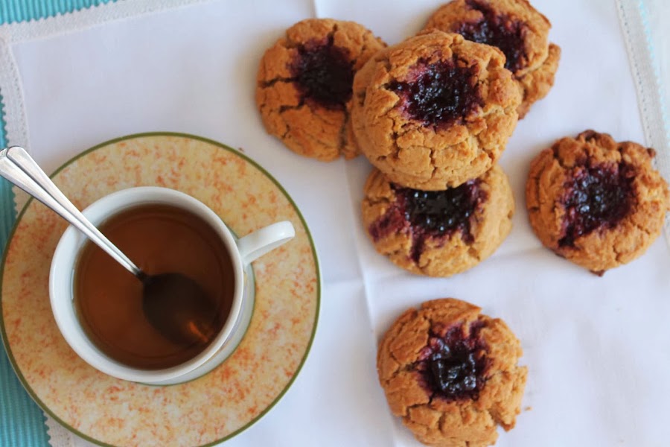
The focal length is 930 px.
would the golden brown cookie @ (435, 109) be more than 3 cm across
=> yes
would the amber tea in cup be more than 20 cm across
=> no
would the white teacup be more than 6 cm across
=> yes
